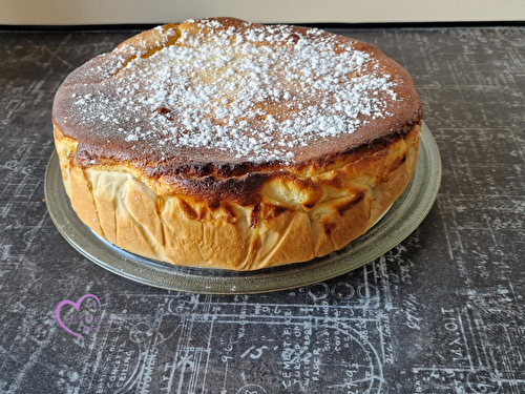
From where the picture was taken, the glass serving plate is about 58.5 centimeters away.
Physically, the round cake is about 26.0 centimeters in length.
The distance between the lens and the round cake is 58.7 centimeters.
